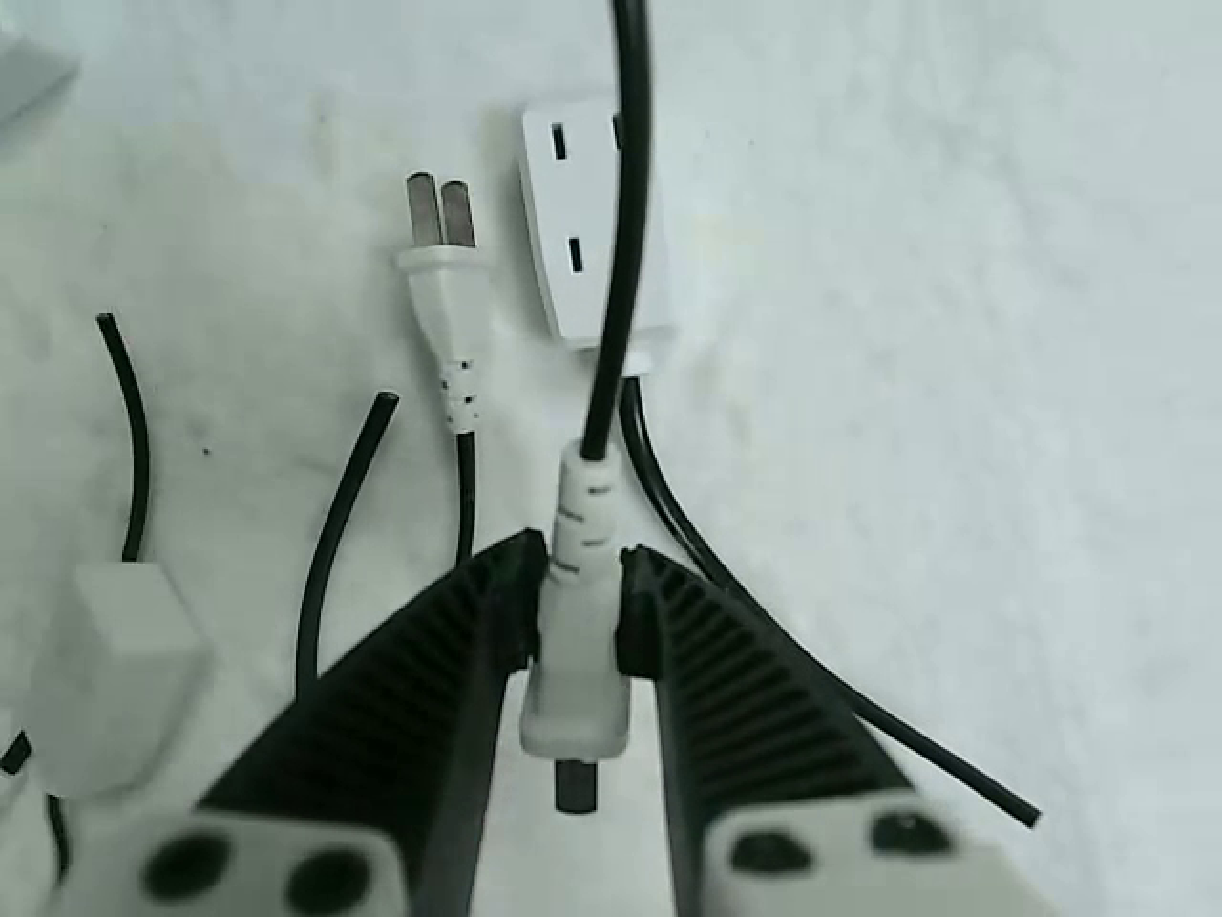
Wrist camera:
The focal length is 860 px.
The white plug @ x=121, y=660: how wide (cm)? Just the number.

4

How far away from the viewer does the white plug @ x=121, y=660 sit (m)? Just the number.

0.21

